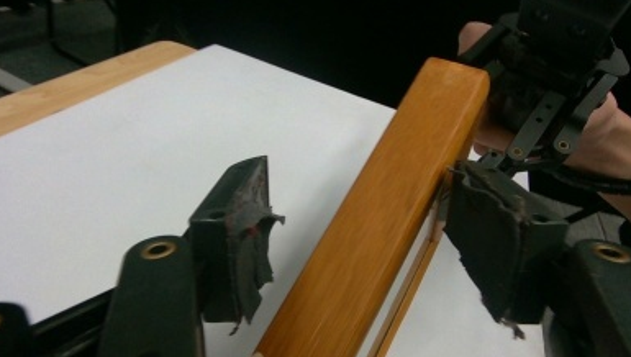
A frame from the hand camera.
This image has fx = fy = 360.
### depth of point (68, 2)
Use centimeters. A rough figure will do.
It's 198 cm away.

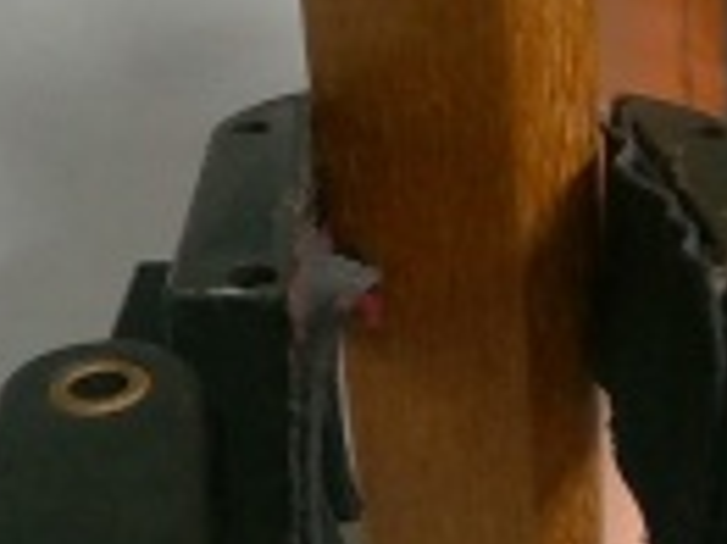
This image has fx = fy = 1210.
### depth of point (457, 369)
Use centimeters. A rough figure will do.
It's 10 cm away.

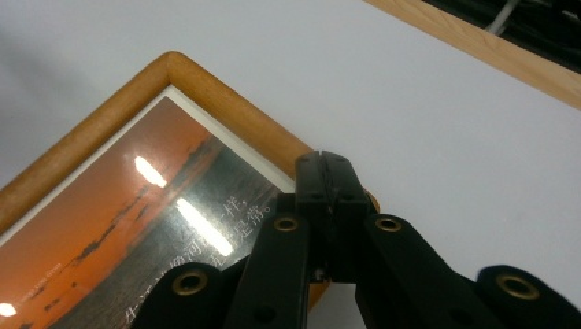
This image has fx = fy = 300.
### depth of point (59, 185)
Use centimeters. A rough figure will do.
It's 12 cm away.

